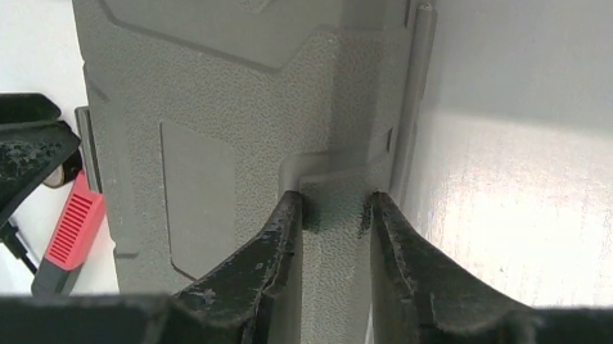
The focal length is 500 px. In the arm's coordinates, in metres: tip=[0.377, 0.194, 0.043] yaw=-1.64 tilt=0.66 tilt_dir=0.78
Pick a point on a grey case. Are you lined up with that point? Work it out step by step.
Grey case: at (256, 30)
Going straight down, the gripper lands at: (340, 201)
Offset right in the picture ≈ -0.024 m
Offset up in the picture ≈ 0.048 m
Picture right, in the arm's axes = (cos(yaw), sin(yaw)) = (cos(-1.64), sin(-1.64)) = (-0.069, -0.998)
Picture up, in the arm's axes = (-sin(yaw), cos(yaw)) = (0.998, -0.069)
Move = offset right × picture right + offset up × picture up = -0.024 × (-0.069, -0.998) + 0.048 × (0.998, -0.069) = (0.050, 0.021) m
New position = tip + move = (0.377, 0.194) + (0.050, 0.021) = (0.427, 0.215) m
Length of the move = √(0.050² + 0.021²) = 0.054 m
Lined up (within 0.02 m)? 0.054 ≥ 0.02, so no
